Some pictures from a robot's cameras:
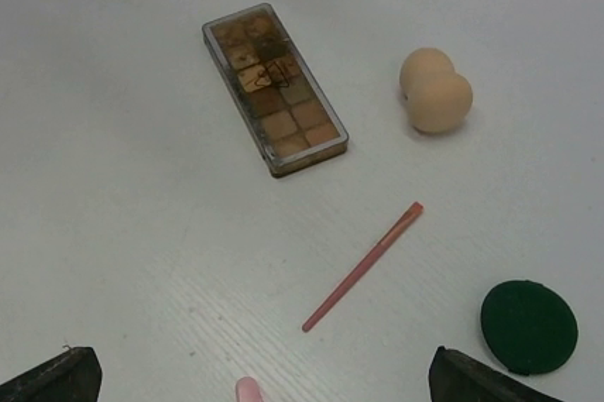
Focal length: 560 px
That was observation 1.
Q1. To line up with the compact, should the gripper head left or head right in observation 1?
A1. right

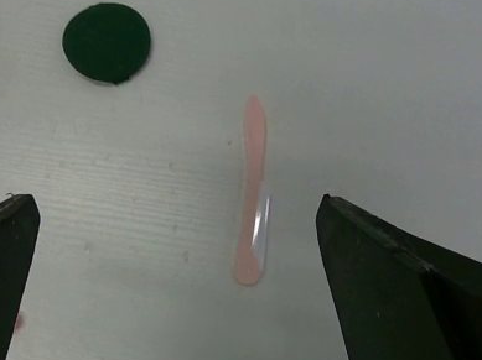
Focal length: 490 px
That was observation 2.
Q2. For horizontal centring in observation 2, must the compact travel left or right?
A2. right

